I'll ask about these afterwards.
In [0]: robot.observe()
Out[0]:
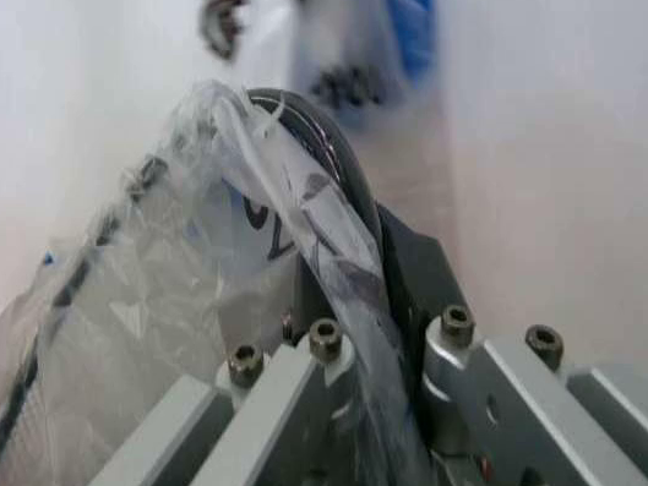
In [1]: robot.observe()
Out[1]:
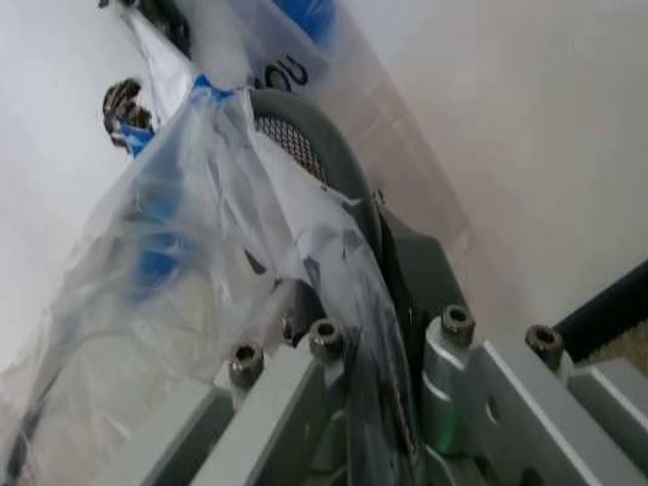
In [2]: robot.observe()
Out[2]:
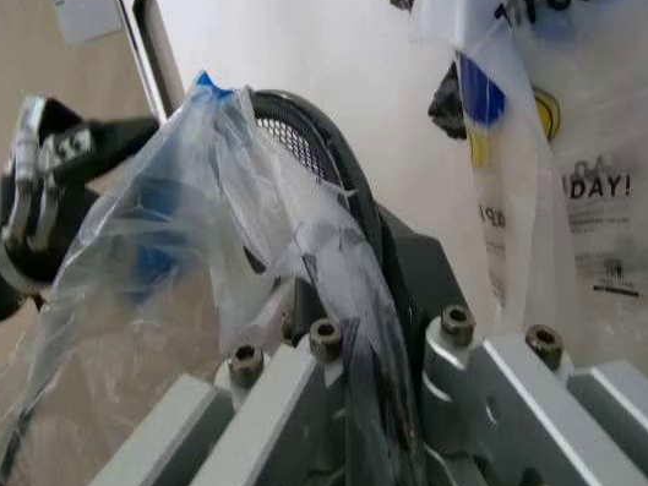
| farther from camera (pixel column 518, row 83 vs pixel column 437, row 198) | pixel column 437, row 198 |
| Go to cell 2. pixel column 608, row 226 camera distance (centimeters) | 36.5 |
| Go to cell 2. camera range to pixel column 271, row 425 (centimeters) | 6.8 |
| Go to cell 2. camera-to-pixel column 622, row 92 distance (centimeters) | 32.4 |
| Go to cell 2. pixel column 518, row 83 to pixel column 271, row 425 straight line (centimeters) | 30.7 |
